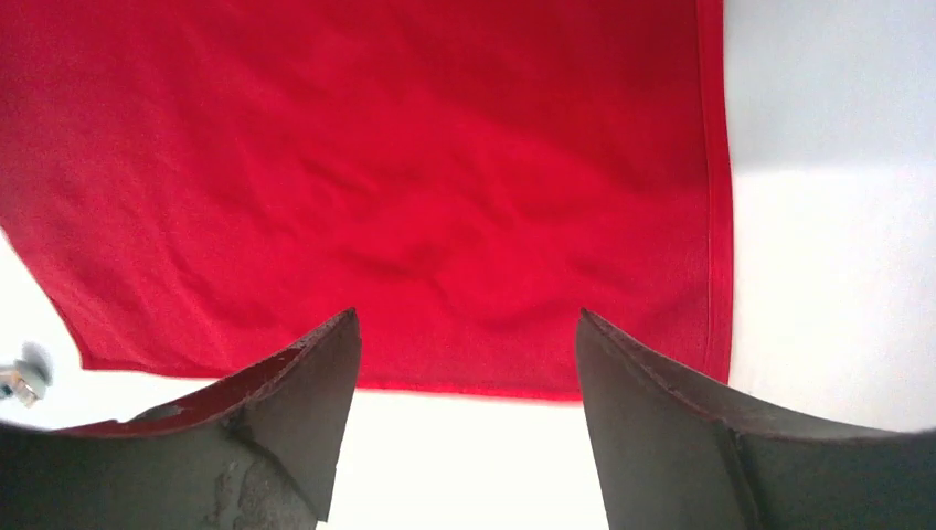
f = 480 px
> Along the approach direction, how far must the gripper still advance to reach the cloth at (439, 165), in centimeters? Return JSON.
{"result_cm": 8.1}
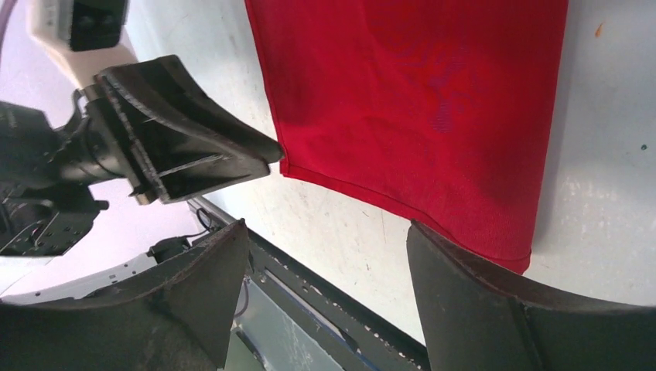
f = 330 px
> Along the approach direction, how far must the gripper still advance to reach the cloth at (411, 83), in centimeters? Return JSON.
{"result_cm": 7.5}
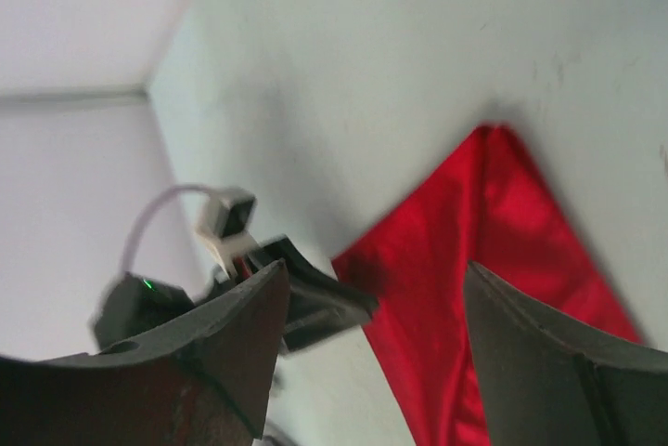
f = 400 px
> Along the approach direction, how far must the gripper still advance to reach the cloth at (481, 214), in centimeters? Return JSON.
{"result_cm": 8.6}
